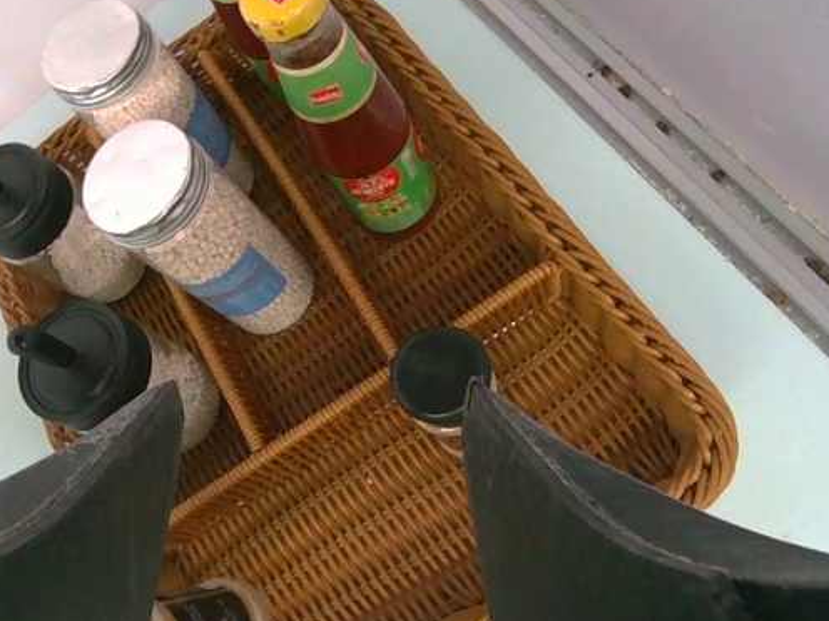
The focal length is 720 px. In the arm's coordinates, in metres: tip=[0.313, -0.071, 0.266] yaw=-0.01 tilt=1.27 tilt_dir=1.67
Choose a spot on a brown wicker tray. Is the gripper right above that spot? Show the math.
Brown wicker tray: at (323, 506)
Where the gripper would land: (488, 514)
Error right in the picture ≈ -0.089 m
Error up in the picture ≈ 0.008 m
Picture right, in the arm's axes = (cos(yaw), sin(yaw)) = (cos(-0.01), sin(-0.01)) = (1.000, -0.010)
Picture up, in the arm's axes = (-sin(yaw), cos(yaw)) = (0.010, 1.000)
Move = error right × picture right + error up × picture up = -0.089 × (1.000, -0.010) + 0.008 × (0.010, 1.000) = (-0.089, 0.009) m
New position = tip + move = (0.313, -0.071) + (-0.089, 0.009) = (0.224, -0.062) m
Length of the move = √((-0.089)² + 0.009²) = 0.089 m
Lined up (within 0.02 m)? 0.089 ≥ 0.02, so no
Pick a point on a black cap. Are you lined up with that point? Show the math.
Black cap: at (87, 356)
Where the gripper would land: (488, 514)
Error right in the picture ≈ -0.167 m
Error up in the picture ≈ 0.069 m
Picture right, in the arm's axes = (cos(yaw), sin(yaw)) = (cos(-0.01), sin(-0.01)) = (1.000, -0.010)
Picture up, in the arm's axes = (-sin(yaw), cos(yaw)) = (0.010, 1.000)
Move = error right × picture right + error up × picture up = -0.167 × (1.000, -0.010) + 0.069 × (0.010, 1.000) = (-0.166, 0.071) m
New position = tip + move = (0.313, -0.071) + (-0.166, 0.071) = (0.147, 0.000) m
Length of the move = √((-0.166)² + 0.071²) = 0.181 m
Lined up (within 0.02 m)? 0.181 ≥ 0.02, so no
